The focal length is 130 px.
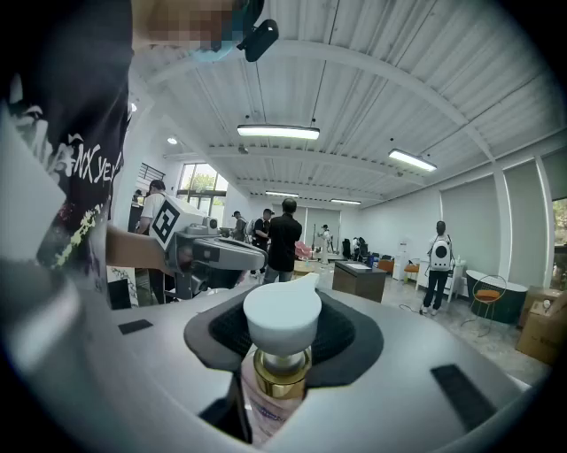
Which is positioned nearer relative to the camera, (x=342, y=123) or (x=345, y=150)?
(x=342, y=123)

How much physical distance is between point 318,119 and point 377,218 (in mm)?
4881

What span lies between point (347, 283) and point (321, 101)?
2593mm

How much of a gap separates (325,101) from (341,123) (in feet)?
1.601

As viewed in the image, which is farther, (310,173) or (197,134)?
(310,173)

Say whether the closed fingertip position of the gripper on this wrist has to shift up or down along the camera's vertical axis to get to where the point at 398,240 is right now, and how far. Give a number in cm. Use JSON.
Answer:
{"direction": "down", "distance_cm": 52.9}

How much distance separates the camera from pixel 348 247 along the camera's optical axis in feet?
18.257

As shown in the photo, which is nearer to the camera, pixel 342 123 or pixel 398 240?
pixel 342 123

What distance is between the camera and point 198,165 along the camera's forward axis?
22.829ft

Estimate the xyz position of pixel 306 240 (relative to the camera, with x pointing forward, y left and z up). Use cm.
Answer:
(592.4, -97.3, -76.4)

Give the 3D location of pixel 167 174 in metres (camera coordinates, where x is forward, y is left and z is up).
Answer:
(6.744, 7.645, 3.168)

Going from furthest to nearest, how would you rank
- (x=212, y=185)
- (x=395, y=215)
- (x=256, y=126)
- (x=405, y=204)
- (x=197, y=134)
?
(x=212, y=185) → (x=395, y=215) → (x=405, y=204) → (x=197, y=134) → (x=256, y=126)

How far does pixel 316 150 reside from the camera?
2.587 meters

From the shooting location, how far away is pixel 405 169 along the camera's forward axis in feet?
8.143

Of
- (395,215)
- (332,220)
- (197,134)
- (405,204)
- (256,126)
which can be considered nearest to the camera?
(256,126)

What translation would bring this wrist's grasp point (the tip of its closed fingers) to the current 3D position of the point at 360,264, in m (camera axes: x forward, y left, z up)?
(2.023, -1.330, -0.672)

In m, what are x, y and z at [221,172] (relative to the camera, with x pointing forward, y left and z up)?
(3.491, 1.823, 1.476)

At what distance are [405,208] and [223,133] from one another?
18.066 feet

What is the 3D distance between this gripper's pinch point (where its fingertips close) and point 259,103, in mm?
2298

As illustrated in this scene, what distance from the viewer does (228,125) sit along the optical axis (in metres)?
1.958

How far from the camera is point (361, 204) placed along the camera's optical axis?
215.07 inches

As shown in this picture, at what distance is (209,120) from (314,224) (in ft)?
16.998

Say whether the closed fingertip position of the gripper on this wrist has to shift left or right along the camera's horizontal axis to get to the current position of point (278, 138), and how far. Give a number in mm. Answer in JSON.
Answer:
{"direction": "left", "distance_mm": 122}

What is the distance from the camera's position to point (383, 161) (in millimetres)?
2457

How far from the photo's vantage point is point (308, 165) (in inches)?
128.73

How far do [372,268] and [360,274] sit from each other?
47.0 cm

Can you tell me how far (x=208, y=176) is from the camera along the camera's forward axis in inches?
270.61
